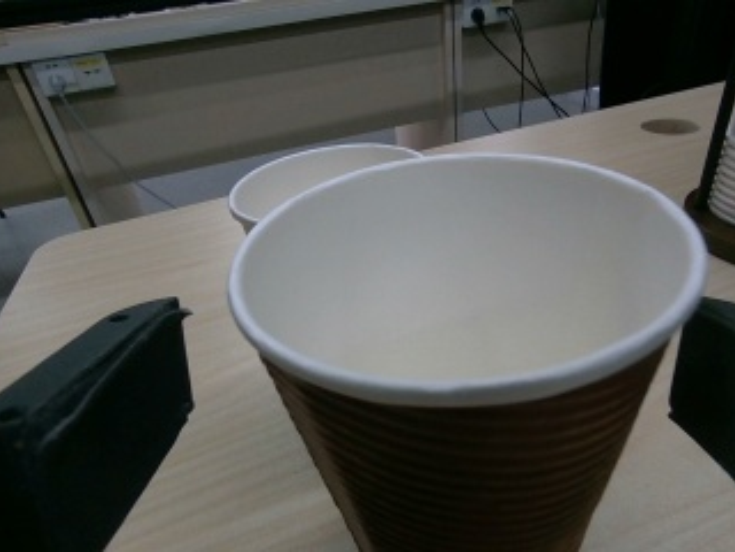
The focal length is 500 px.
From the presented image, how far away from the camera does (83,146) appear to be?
1.427m

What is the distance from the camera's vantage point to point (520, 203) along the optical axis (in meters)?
0.108

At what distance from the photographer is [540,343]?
10.5 centimetres

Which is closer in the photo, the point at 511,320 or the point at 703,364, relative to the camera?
the point at 703,364

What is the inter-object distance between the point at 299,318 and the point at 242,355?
154 mm

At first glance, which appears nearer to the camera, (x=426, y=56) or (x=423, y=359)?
(x=423, y=359)

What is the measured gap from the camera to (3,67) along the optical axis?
4.151 ft

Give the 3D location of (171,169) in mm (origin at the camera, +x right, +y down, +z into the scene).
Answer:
(-595, -325, 1541)

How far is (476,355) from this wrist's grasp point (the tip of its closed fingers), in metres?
0.017

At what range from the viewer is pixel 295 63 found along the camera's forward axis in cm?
148.6

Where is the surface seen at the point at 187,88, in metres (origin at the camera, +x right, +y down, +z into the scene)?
(-0.510, -0.532, 1.436)

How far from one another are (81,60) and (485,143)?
1.258 meters

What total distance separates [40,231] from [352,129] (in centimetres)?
137.0

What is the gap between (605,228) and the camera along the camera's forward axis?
0.301 feet

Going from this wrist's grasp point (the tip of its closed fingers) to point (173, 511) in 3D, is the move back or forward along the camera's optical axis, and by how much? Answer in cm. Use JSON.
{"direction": "forward", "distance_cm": 6.5}

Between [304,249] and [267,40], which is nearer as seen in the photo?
[304,249]

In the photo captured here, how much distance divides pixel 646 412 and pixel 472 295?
115 mm

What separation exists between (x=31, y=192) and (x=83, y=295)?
4.499 ft

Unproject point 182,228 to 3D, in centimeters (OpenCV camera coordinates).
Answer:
(-14.0, -3.6, 38.5)

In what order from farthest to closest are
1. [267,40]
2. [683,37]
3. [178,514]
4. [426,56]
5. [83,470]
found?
1. [426,56]
2. [267,40]
3. [683,37]
4. [178,514]
5. [83,470]

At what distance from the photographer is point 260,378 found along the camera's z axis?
0.758ft

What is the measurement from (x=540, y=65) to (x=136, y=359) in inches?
73.36

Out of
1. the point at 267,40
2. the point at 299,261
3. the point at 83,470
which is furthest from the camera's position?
the point at 267,40

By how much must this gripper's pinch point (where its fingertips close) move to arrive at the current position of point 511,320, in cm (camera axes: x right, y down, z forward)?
(1.8, 0.3, 0.0)

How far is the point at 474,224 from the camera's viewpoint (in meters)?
0.117

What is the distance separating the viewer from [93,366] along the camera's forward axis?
0.069 metres

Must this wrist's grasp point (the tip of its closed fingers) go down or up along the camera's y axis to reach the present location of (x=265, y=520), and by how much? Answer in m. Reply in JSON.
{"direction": "down", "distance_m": 0.075}
